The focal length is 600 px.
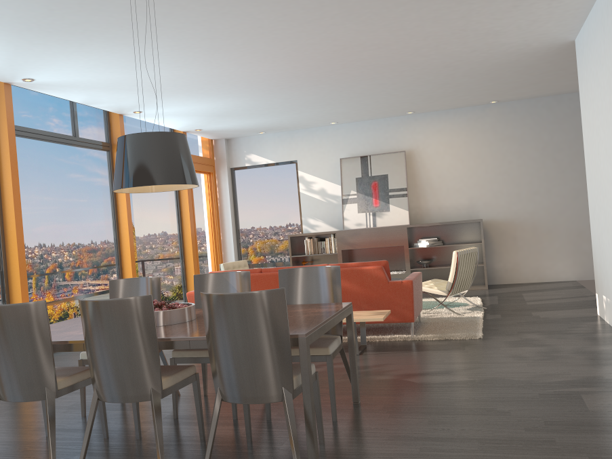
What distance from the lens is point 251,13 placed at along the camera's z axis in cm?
520

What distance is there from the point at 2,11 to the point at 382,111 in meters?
6.79

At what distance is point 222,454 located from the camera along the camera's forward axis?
11.3 ft

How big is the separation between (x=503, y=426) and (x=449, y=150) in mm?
7753

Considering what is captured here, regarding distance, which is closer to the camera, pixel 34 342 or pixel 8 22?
pixel 34 342

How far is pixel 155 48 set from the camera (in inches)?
232

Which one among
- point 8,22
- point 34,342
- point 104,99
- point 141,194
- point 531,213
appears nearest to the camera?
point 34,342

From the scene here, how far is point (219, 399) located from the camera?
316 centimetres

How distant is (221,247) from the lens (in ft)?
39.2

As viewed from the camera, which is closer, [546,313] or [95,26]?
[95,26]

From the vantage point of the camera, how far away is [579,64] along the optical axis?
266 inches

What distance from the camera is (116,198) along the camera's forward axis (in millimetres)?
8779

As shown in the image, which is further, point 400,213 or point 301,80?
point 400,213

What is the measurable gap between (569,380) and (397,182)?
667 cm

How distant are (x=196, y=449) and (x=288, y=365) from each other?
96 cm

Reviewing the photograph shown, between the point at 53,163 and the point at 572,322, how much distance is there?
6.45m

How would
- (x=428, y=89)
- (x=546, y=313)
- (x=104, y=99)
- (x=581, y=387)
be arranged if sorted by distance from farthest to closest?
(x=428, y=89) > (x=104, y=99) > (x=546, y=313) > (x=581, y=387)

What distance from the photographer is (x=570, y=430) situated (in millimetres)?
3403

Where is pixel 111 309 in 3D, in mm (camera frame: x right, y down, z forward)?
(-1039, 427, 3191)

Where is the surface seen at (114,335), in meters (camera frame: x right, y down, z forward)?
(-1.03, 0.57, 3.21)

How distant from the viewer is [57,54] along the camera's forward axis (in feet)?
19.1

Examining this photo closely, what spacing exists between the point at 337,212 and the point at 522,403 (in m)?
7.57

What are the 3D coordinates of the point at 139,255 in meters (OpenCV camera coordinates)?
(-2.59, 0.40, 9.33)
